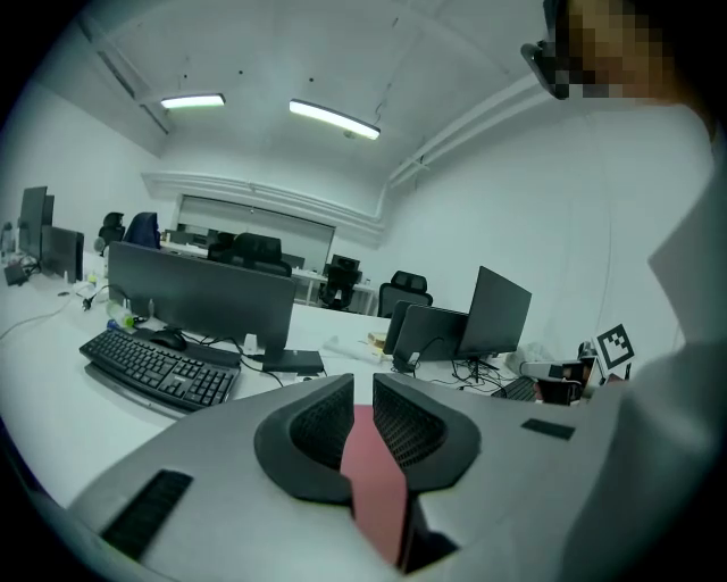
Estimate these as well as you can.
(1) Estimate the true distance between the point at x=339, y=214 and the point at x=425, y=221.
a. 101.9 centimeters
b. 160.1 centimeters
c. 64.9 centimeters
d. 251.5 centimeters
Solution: b
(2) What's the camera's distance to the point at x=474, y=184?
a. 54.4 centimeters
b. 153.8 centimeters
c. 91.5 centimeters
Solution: b
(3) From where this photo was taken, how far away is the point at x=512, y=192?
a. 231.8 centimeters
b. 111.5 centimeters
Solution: b
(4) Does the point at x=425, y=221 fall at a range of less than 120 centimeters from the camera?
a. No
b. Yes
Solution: a
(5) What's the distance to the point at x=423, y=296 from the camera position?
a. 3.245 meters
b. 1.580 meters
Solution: b
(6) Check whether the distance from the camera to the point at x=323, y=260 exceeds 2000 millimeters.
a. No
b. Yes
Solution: b
